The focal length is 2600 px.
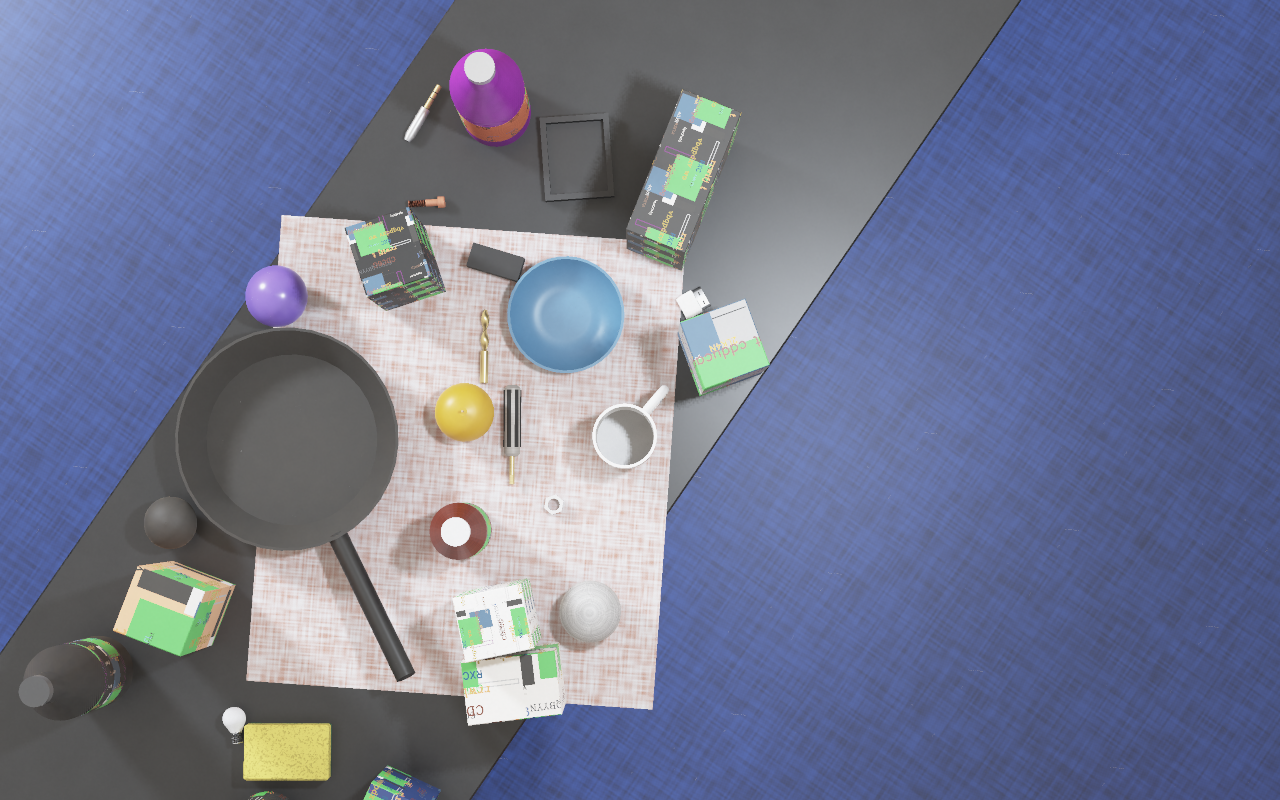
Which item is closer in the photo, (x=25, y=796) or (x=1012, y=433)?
(x=25, y=796)

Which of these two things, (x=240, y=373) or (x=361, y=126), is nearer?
(x=240, y=373)

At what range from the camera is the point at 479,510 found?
2.756m

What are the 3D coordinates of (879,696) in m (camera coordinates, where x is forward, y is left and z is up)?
(3.458, -0.319, -0.395)

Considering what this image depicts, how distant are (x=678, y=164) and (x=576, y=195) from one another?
223mm

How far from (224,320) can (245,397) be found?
2.196 feet

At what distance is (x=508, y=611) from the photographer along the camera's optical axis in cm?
261.9

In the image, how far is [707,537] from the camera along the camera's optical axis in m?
3.466

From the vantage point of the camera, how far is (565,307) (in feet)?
9.289

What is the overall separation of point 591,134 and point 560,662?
576 millimetres

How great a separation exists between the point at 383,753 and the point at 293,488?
0.304 m

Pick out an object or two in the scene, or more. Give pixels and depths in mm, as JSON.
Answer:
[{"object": "screwdriver", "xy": [512, 425], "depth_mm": 2813}]

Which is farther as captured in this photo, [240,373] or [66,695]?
[240,373]

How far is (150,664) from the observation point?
9.255ft

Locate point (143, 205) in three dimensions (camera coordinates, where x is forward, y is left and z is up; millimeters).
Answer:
(3482, 666, 261)

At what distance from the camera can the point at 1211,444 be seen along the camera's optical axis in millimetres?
3471

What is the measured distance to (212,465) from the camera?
9.267ft

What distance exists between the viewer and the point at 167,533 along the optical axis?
9.094 feet
